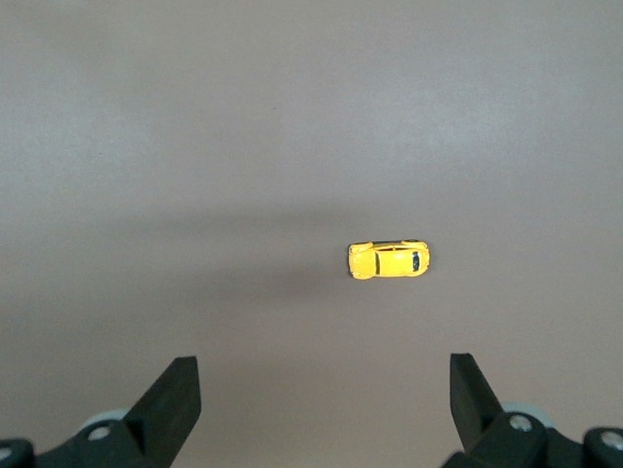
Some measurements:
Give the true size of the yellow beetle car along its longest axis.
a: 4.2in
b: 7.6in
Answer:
a
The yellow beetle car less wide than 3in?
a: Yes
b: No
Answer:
a
